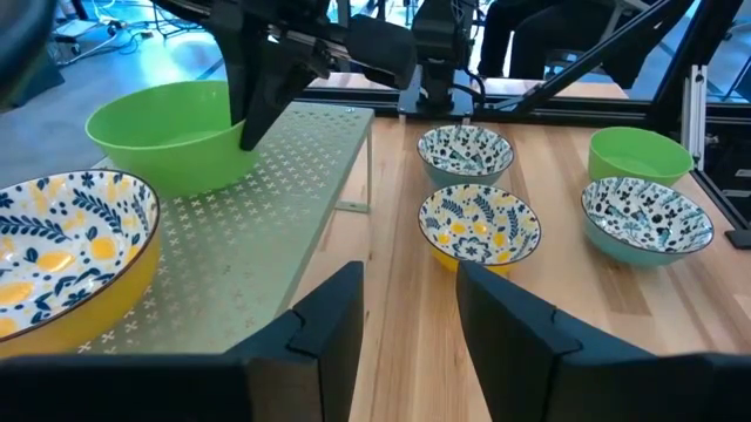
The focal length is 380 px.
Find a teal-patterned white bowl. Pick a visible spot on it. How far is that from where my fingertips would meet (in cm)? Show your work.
Where the fingertips would meet: pixel (413, 281), depth ≈ 11.0 cm
Teal-patterned white bowl: pixel (465, 152), depth ≈ 52.3 cm
Forward = object depth - fingertip depth = 52.3 - 11.0 = 41.3 cm
Right of the fingertips ≈ 11.0 cm
Down from the fingertips ≈ -10.4 cm
Straight-line distance = sqrt(forward^2 + right^2 + down^2) = sqrt(41.3^2 + 11.0^2 + (-10.4)^2) = 44.0 cm
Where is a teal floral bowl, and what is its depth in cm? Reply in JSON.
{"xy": [648, 226], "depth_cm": 42.7}
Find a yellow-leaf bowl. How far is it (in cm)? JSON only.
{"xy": [79, 216], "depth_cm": 23.2}
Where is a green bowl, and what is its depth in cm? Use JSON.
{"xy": [166, 134], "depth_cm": 30.8}
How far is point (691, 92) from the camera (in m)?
0.54
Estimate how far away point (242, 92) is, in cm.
25.0
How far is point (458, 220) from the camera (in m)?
0.44
